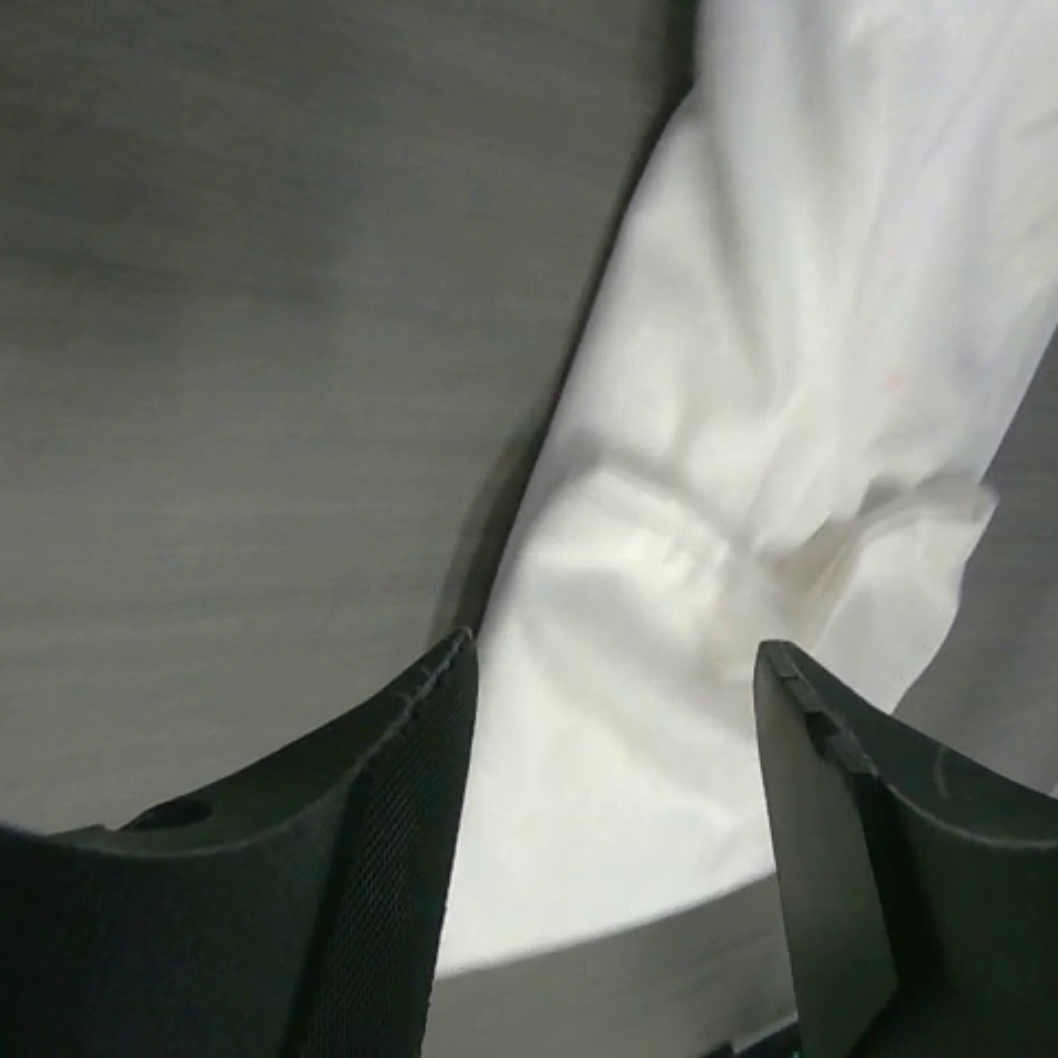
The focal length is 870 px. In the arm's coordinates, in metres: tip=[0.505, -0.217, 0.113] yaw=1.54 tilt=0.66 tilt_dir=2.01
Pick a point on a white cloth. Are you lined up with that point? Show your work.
White cloth: at (887, 186)
Going straight down, the gripper lands at: (411, 437)
Error right in the picture: about 0.118 m
Error up in the picture: about 0.052 m
Picture right, in the arm's axes = (cos(yaw), sin(yaw)) = (cos(1.54), sin(1.54)) = (0.031, 1.000)
Picture up, in the arm's axes = (-sin(yaw), cos(yaw)) = (-1.000, 0.031)
Move = error right * picture right + error up * picture up = 0.118 * (0.031, 1.000) + 0.052 * (-1.000, 0.031) = (-0.048, 0.120) m
Target = tip + move = (0.505, -0.217) + (-0.048, 0.120) = (0.457, -0.097) m
Distance to move = sqrt((-0.048)^2 + 0.120^2) = 0.129 m
Lined up (within 0.02 m)? 0.129 >= 0.02, so no
